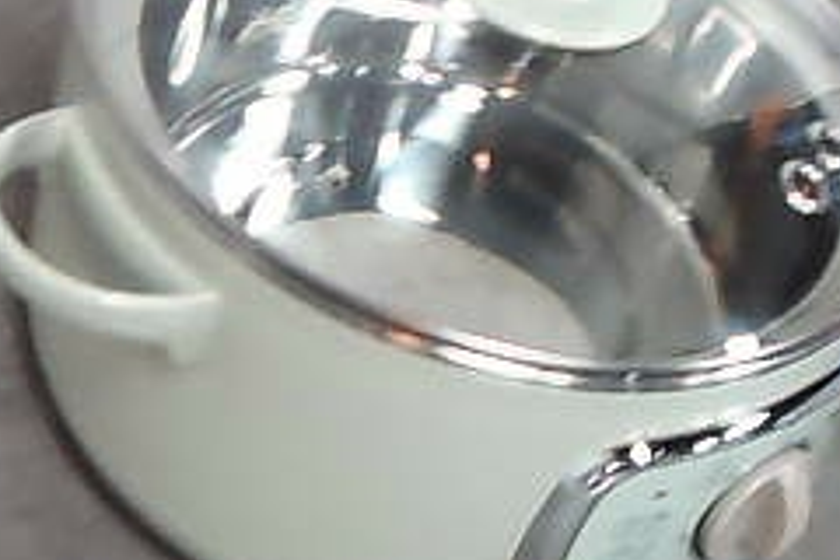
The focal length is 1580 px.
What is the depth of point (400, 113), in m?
0.51
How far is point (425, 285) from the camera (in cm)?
53.4
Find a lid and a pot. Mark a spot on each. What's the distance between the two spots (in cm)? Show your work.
Lid: at (351, 85), depth ≈ 50.2 cm
Pot: at (460, 253), depth ≈ 54.7 cm
Offset in the image plane ≈ 6.1 cm
Depth offset = 54.7 - 50.2 = 4.5 cm
Straight-line distance = √(offset in the image plane² + depth offset²) = √(6.1² + 4.5²) = 7.6 cm
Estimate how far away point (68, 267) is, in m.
0.41
